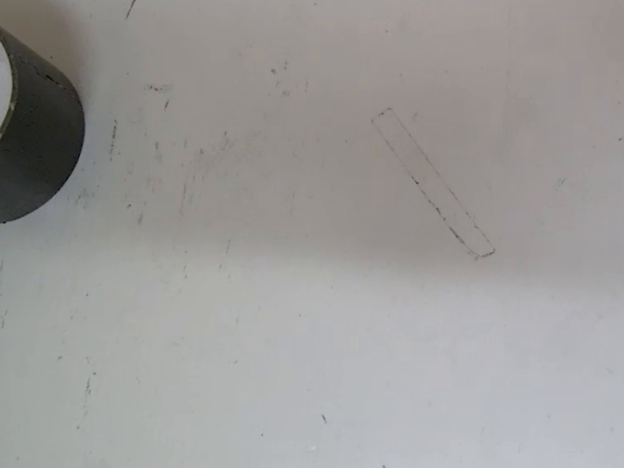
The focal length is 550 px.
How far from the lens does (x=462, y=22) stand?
289 millimetres

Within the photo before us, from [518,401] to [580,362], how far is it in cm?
3.7

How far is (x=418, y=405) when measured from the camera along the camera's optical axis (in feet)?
0.865

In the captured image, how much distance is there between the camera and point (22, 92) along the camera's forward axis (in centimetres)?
27.0

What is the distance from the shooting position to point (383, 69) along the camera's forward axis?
29.3 cm

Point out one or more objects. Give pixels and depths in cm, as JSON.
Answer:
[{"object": "desk", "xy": [318, 355], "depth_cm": 27.6}]

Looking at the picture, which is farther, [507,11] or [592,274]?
[507,11]

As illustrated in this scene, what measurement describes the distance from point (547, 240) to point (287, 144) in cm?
14.2

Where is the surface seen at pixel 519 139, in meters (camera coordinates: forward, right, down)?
(0.274, 0.109, -0.046)

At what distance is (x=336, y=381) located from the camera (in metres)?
0.272

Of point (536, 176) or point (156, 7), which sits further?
point (156, 7)

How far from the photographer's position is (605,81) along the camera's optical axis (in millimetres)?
271

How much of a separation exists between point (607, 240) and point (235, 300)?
0.192 metres

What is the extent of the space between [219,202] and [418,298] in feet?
0.365

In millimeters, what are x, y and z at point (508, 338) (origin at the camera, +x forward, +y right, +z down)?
(260, 99, 49)

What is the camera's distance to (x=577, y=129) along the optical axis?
0.885ft

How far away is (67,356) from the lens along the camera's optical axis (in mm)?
297

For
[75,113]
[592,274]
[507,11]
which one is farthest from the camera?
[75,113]
